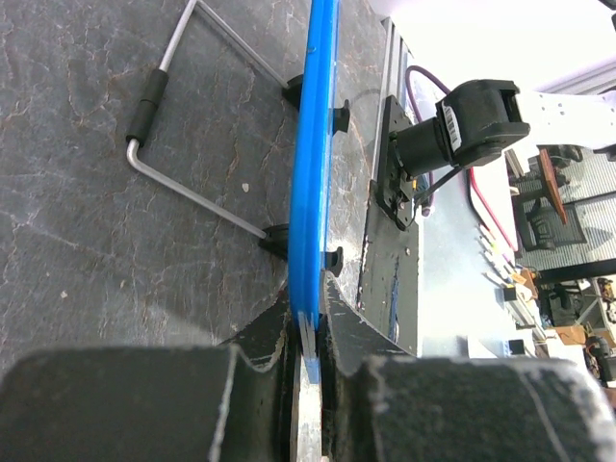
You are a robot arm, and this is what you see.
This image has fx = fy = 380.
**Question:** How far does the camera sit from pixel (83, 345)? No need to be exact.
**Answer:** 7 in

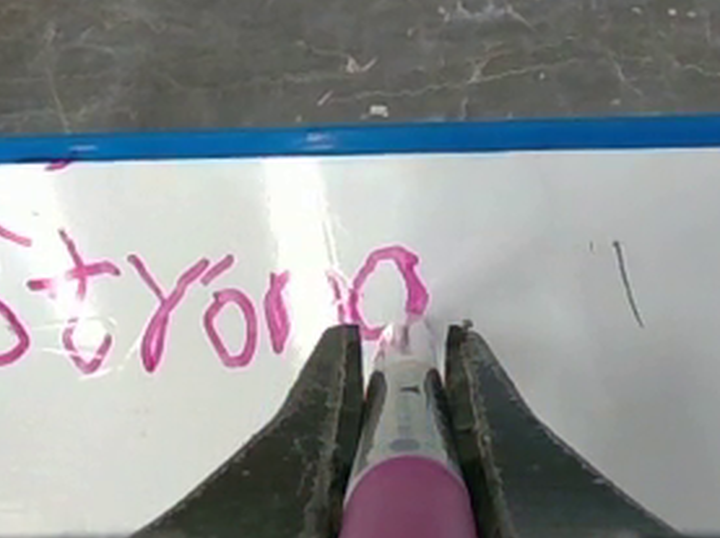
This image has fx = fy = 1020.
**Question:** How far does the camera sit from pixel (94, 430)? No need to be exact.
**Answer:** 9 in

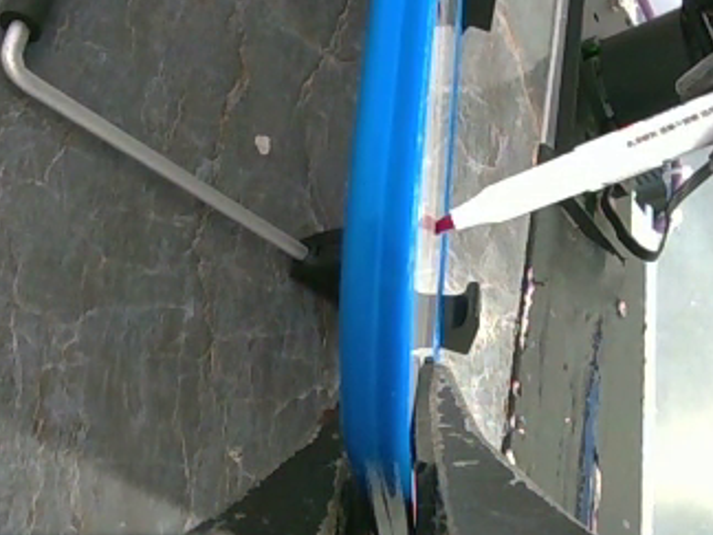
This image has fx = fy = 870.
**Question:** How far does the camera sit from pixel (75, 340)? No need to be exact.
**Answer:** 8 in

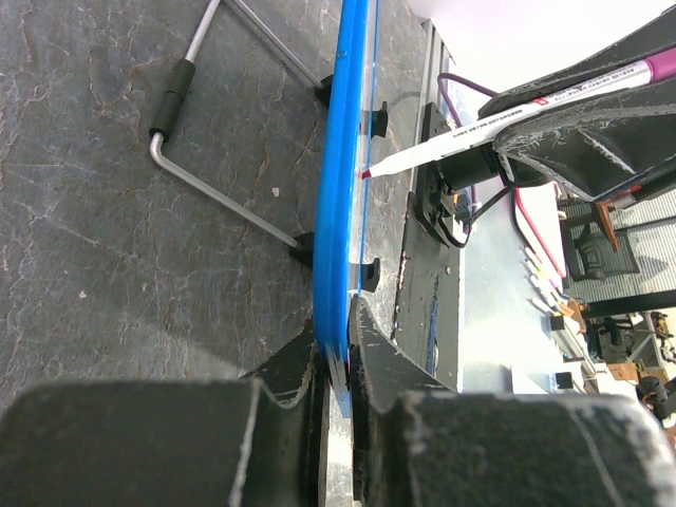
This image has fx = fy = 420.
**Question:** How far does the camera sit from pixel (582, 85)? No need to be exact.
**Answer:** 7 in

